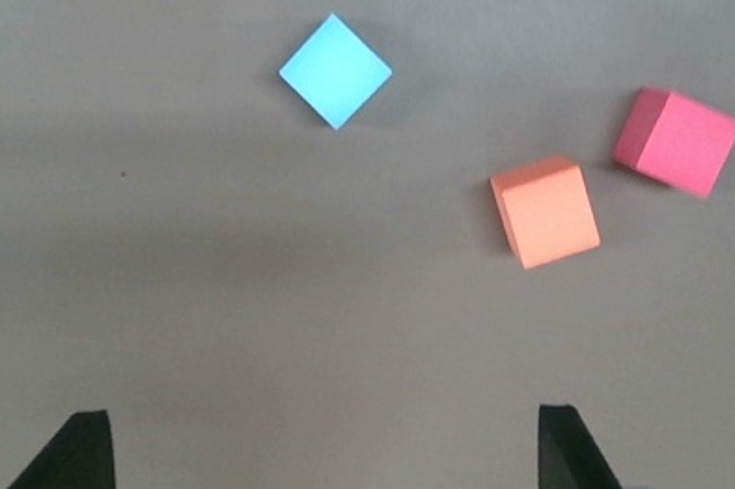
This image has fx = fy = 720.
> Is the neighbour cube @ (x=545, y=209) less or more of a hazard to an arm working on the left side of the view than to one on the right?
Less.
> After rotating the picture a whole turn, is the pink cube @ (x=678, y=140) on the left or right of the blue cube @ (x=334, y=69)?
Right.
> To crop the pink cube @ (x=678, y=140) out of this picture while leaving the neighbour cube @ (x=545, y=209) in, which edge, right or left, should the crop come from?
Right.
